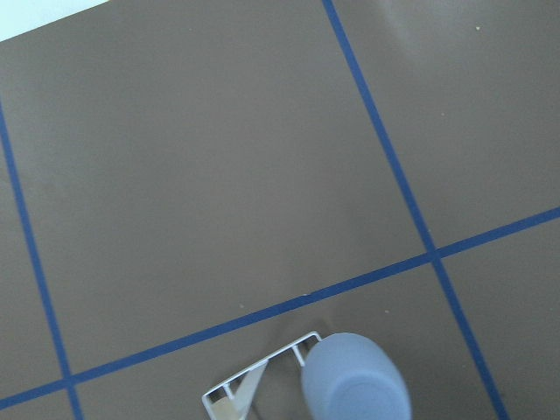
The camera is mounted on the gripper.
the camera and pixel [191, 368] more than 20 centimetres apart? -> yes
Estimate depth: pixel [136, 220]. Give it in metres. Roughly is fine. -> 0.44 metres
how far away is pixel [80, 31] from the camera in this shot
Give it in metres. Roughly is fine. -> 0.47 metres
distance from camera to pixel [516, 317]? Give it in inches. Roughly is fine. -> 16 inches
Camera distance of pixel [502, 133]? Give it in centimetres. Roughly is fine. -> 42 centimetres
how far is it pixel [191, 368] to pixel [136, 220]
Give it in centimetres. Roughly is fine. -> 17 centimetres
